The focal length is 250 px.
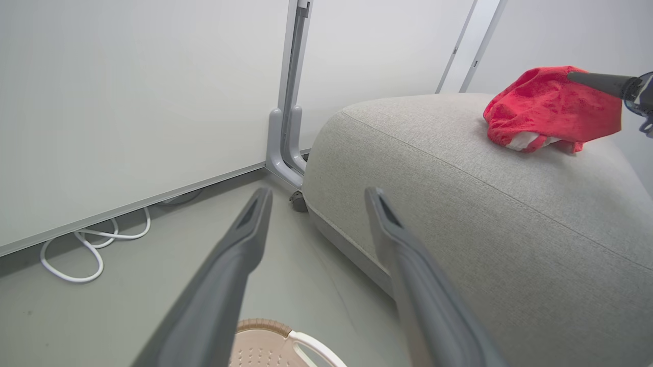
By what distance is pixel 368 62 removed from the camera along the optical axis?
0.870 m

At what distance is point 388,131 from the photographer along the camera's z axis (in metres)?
0.417

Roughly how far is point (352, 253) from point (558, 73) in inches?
17.64

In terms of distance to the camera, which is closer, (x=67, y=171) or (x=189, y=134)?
(x=67, y=171)

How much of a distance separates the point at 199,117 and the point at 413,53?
918 mm

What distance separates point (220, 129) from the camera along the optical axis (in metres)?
0.587

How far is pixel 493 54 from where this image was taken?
1211mm

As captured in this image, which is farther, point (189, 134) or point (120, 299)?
point (189, 134)

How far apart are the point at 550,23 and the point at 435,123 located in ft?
3.712

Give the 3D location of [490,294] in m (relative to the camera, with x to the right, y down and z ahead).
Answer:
(0.214, 0.156, 0.319)

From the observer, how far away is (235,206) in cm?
67.9

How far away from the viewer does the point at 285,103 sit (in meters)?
0.716

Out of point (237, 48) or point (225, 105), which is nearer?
point (237, 48)

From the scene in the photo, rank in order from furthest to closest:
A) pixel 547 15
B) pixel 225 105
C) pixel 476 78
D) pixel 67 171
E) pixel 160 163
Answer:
1. pixel 476 78
2. pixel 547 15
3. pixel 225 105
4. pixel 160 163
5. pixel 67 171

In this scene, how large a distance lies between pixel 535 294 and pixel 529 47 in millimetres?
1286

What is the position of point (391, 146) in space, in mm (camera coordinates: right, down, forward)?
(104, -47, 401)

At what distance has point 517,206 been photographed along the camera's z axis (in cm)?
30.0

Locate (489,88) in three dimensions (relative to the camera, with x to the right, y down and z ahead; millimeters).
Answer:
(840, -448, 1263)

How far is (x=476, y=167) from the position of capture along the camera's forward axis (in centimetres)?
33.9

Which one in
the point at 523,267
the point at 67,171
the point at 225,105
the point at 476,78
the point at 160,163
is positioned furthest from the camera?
the point at 476,78

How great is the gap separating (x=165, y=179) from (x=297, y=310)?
1.303 feet

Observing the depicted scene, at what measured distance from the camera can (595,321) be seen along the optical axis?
0.818ft

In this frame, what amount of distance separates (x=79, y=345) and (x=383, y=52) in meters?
1.075
